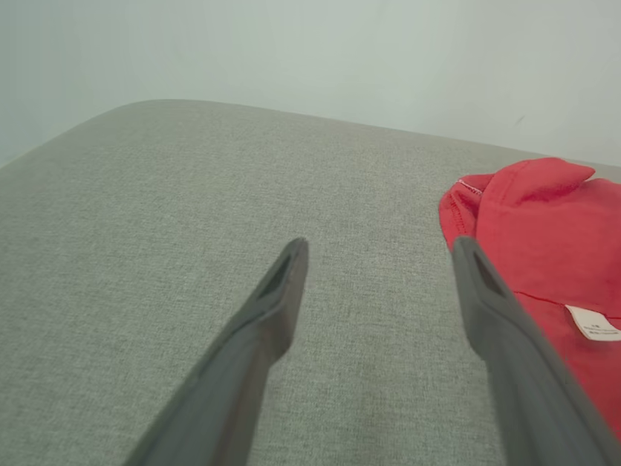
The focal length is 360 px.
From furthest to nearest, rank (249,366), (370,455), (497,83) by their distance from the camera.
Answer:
(497,83), (370,455), (249,366)

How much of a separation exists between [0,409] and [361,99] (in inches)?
22.86

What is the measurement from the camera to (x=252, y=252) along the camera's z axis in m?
0.25

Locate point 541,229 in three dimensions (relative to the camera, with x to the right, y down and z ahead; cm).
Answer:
(17.4, -0.3, 24.5)

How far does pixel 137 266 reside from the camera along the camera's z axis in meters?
0.24

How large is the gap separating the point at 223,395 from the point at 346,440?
0.414 ft

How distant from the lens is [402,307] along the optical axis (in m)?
0.21

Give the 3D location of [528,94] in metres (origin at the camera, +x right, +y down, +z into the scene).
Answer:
(0.368, -0.239, 0.554)

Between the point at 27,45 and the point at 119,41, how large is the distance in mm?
166

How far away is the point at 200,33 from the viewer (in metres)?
0.60

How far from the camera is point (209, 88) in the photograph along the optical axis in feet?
2.14

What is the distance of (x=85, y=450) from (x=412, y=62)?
23.87 inches

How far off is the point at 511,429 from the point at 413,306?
0.15 m

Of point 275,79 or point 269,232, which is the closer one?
point 269,232

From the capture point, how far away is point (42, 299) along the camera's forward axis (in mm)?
224

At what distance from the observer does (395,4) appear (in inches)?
20.81

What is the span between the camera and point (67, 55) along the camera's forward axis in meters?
0.66

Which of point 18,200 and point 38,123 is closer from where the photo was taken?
point 18,200

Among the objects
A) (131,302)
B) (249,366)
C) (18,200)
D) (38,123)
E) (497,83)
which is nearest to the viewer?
(249,366)

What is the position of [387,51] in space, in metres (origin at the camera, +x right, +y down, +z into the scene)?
(0.124, -0.292, 0.566)

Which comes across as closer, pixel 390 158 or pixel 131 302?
pixel 131 302

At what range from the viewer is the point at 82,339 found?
0.671 ft

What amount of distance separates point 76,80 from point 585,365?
2.702 ft
